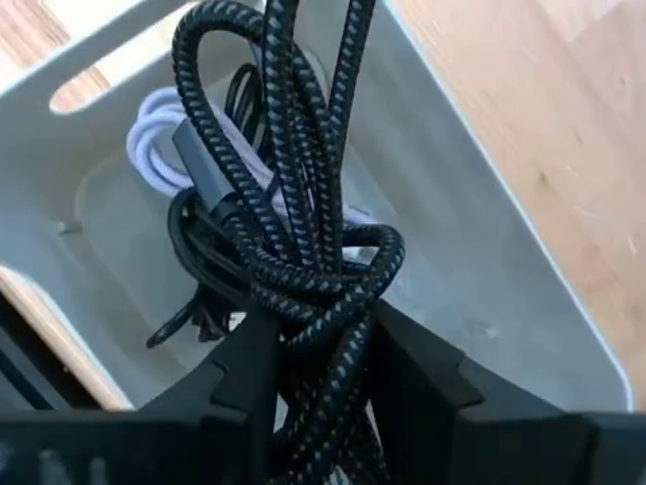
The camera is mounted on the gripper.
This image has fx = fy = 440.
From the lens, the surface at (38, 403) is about 0.18 m away.
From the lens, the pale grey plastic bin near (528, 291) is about 0.17 m away.
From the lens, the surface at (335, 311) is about 0.09 m away.
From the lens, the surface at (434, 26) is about 0.21 m away.
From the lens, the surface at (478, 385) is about 0.07 m away.
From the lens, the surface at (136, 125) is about 0.14 m away.
